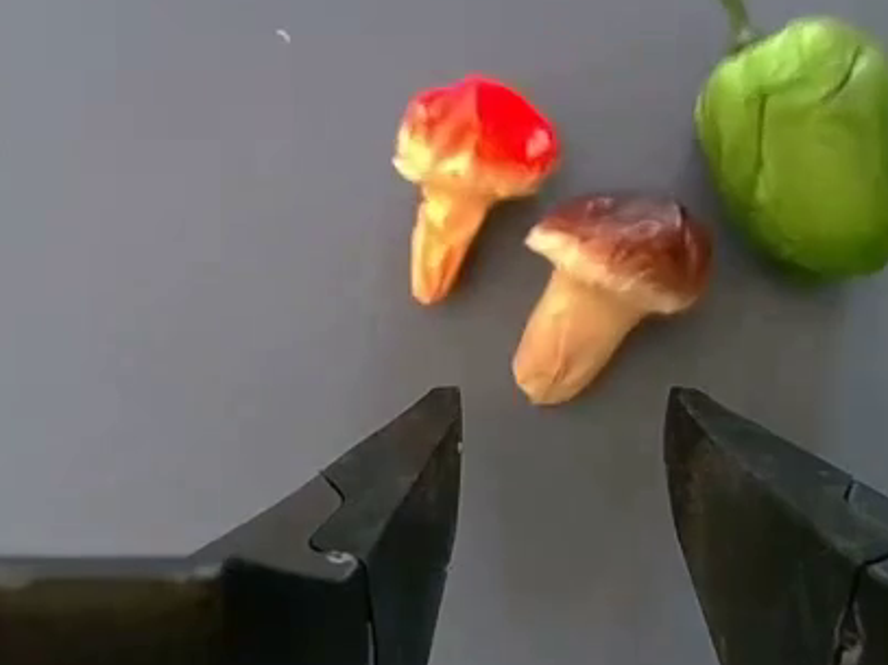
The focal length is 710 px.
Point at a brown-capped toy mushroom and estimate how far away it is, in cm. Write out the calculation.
Position in the image: (622, 243)
Edges: (521, 335), (683, 210)
Size in the image = sqrt((683 - 521)^2 + (335 - 210)^2) = 205 px
True size: about 3.1 cm
Distance from the camera = focal length * true size / size in the image = 710 * 3.1 / 205 = 10.7 cm
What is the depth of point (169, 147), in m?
0.127
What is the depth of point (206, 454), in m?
0.124
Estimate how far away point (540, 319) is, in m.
0.109
